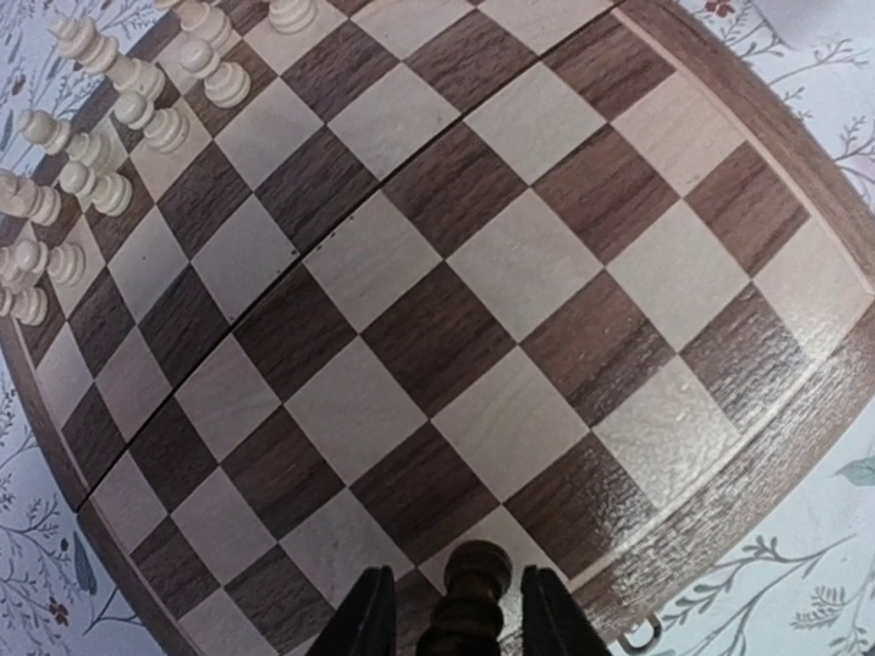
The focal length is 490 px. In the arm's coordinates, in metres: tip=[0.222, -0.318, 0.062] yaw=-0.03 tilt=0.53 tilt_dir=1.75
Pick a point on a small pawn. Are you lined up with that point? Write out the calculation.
Small pawn: pixel (225, 78)
Where the gripper would land: (459, 588)
Error right in the image ≈ -0.078 m
Error up in the image ≈ 0.141 m
Image right, in the arm's axes = (cos(yaw), sin(yaw)) = (cos(-0.03), sin(-0.03)) = (1.000, -0.030)
Image up, in the arm's axes = (-sin(yaw), cos(yaw)) = (0.030, 1.000)
Move = error right · image right + error up · image up = -0.078 · (1.000, -0.030) + 0.141 · (0.030, 1.000) = (-0.074, 0.143) m
Goal = tip + move = (0.222, -0.318) + (-0.074, 0.143) = (0.148, -0.175) m
Distance to move = √((-0.074)² + 0.143²) = 0.161 m
Lined up (within 0.02 m)? 0.161 ≥ 0.02, so no
